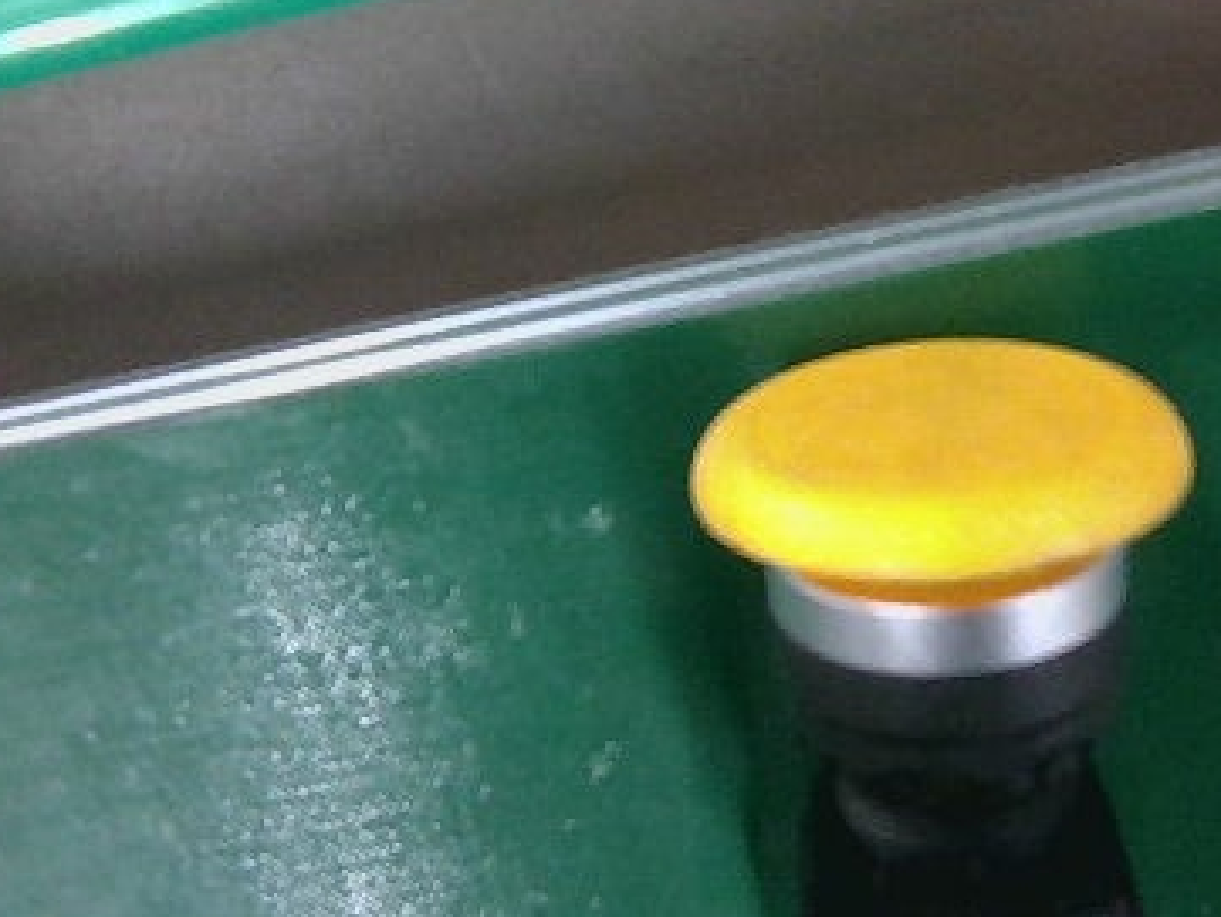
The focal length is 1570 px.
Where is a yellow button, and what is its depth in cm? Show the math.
Pixel: (965, 468)
Opposite edges: (695, 468), (1192, 468)
Apparent size = 1192 - 695 = 497 px
Real size ≈ 4.1 cm
Depth = focal length * real size / apparent size = 1570 * 4.1 / 497 = 13.0 cm
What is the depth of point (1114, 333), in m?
0.142
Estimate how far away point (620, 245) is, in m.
0.210
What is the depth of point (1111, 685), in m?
0.135
